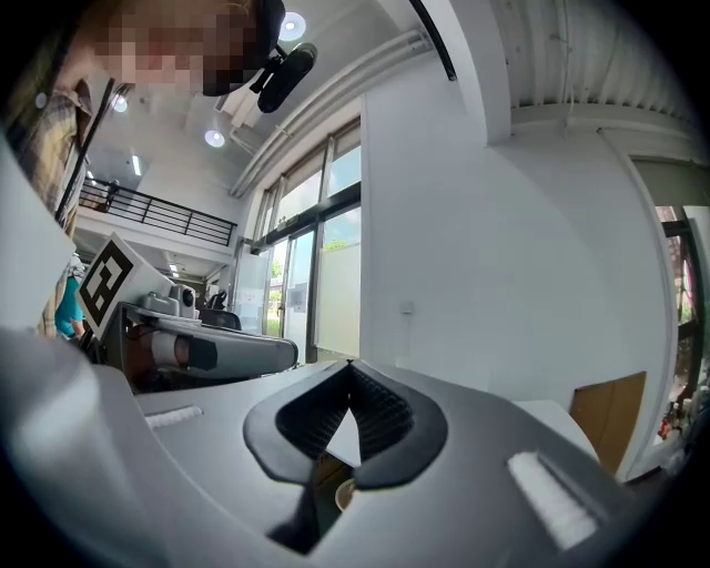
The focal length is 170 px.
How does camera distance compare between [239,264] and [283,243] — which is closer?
[239,264]

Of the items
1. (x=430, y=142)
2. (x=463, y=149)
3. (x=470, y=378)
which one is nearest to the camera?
(x=470, y=378)

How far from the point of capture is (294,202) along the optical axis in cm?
318.4

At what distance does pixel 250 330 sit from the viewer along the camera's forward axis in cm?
291.3

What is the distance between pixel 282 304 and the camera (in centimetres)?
262.1

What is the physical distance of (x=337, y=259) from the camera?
209.1 cm

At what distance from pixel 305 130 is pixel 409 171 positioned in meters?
2.992

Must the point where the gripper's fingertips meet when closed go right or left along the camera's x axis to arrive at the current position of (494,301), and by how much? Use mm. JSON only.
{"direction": "right", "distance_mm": 833}

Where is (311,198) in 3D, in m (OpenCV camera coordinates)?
(-0.741, -1.496, 2.791)

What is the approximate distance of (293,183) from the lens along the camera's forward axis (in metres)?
3.422

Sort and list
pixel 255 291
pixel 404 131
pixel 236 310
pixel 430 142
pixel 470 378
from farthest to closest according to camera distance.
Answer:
pixel 255 291 → pixel 236 310 → pixel 404 131 → pixel 430 142 → pixel 470 378

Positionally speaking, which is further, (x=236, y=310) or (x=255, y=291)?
(x=255, y=291)

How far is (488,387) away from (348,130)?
13.189 feet

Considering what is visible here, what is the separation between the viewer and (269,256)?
10.954 feet

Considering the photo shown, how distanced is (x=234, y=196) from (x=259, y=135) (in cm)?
227.5

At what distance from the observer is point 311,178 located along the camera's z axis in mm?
2969

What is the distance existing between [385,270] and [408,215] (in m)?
0.467

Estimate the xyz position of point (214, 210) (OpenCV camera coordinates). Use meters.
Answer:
(-4.247, -2.192, 4.090)

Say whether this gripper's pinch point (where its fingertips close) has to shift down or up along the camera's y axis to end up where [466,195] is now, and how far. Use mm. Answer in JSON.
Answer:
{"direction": "up", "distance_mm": 651}

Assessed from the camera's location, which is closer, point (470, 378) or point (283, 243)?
point (470, 378)

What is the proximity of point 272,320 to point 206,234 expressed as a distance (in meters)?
3.652

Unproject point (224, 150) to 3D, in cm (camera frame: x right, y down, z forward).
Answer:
(-392.9, -403.1, 360.8)

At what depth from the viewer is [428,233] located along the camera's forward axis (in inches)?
43.86

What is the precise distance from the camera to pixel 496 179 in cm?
83.8

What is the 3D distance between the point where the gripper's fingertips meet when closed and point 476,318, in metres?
1.069

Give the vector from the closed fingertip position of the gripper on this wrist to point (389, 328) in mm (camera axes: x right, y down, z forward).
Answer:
(280, 295, 1073)

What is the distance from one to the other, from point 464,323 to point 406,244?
2.213ft
